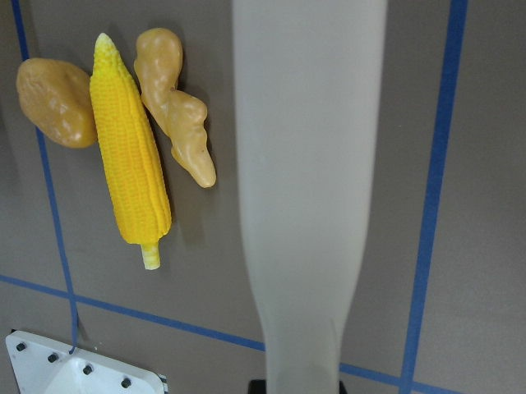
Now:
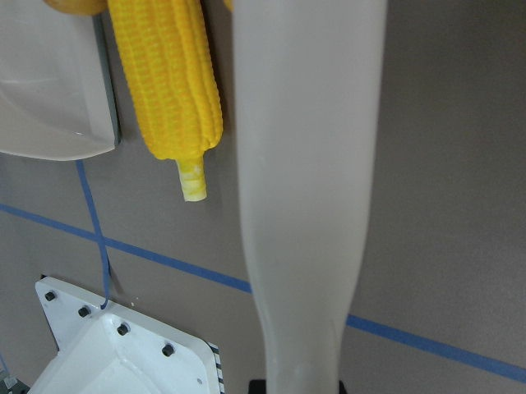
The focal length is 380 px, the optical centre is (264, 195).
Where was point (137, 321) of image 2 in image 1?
[100, 362]
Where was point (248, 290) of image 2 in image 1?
[189, 330]
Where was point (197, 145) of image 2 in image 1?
[155, 235]
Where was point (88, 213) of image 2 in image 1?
[63, 276]
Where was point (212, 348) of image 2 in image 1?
[161, 378]
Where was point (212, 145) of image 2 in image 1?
[164, 233]
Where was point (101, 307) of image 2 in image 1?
[69, 352]
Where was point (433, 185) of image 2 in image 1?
hidden
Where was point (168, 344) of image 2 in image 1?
[126, 378]
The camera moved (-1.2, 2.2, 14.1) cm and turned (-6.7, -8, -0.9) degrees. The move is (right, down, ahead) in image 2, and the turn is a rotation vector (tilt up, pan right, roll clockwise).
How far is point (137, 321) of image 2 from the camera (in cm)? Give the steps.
In image 1: (100, 362)
Lens distortion: small
With the camera's turn undone = (100, 362) rotated by (6.7, 8, 0.9) degrees = (163, 303)
Shift in x = 163 - 137 = 26 px
Pixels from centre = 163 - 264 = -101 px
Depth = (focal length · move right - pixels from centre · move ahead) / shift = (380 · (-1.2) - (-101) · 14.1) / 26 = (-456 - (-1424.1)) / 26 = 968.1 / 26 = 37.2 cm
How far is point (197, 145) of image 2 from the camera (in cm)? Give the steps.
In image 1: (155, 235)
Lens distortion: small
With the camera's turn undone = (155, 235) rotated by (6.7, 8, 0.9) degrees = (211, 189)
Shift in y = 189 - 145 = 44 px
Pixels from centre = 189 - 195 = -6 px
Depth = (focal length · move down - pixels from centre · move ahead) / shift = (380 · 2.2 - (-6) · 14.1) / 44 = (836 - (-84.6)) / 44 = 920.6 / 44 = 20.9 cm
